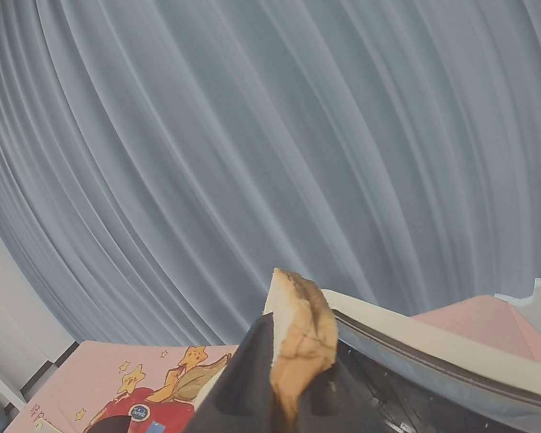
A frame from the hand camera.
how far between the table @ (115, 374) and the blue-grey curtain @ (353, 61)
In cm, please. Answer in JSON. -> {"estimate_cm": 94.6}
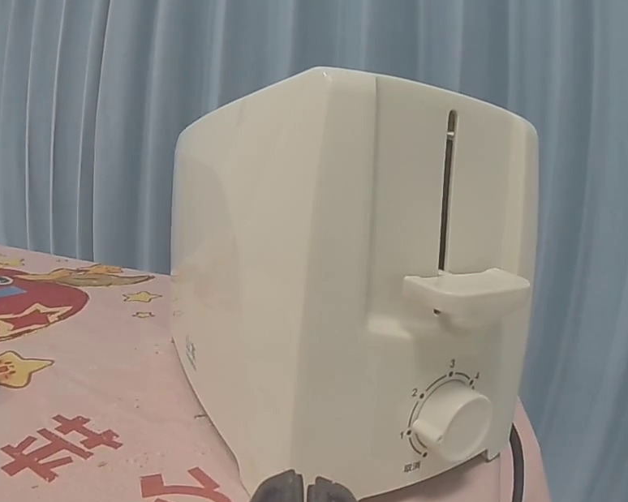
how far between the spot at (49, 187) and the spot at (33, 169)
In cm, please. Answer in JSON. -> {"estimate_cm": 14.9}
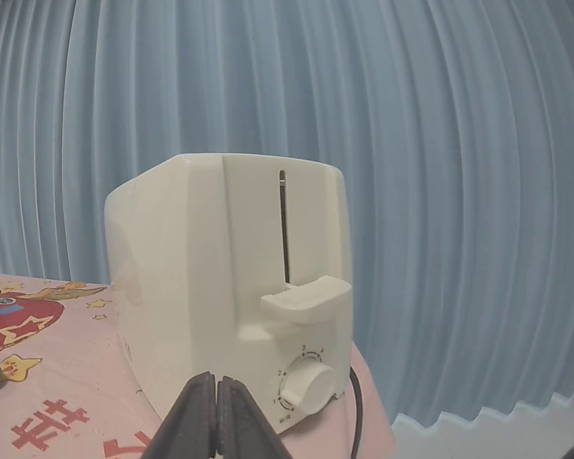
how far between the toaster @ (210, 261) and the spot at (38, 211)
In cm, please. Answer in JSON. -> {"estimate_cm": 148.5}
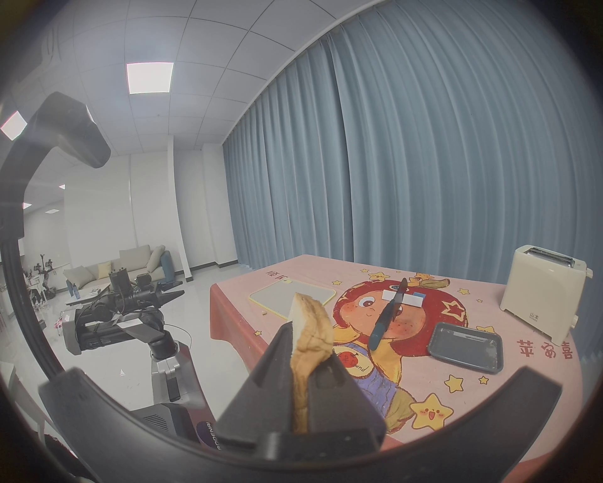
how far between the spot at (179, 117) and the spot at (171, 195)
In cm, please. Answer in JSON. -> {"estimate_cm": 139.1}
